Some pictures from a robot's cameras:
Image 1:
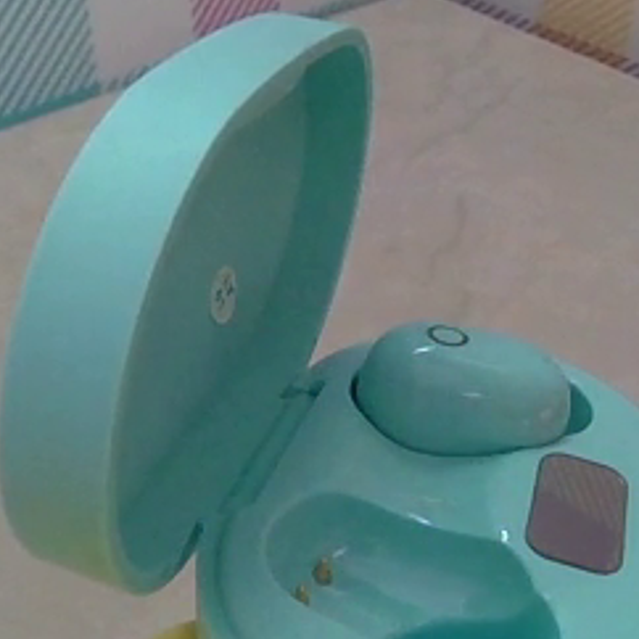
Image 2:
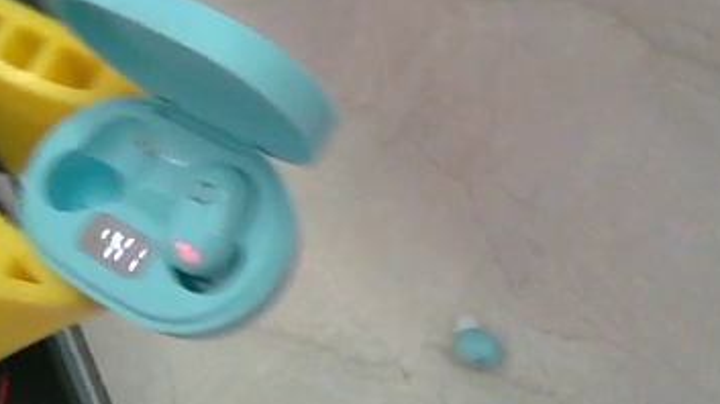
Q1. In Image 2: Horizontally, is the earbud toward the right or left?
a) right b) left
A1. b

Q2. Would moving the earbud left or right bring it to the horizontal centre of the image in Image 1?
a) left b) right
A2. a

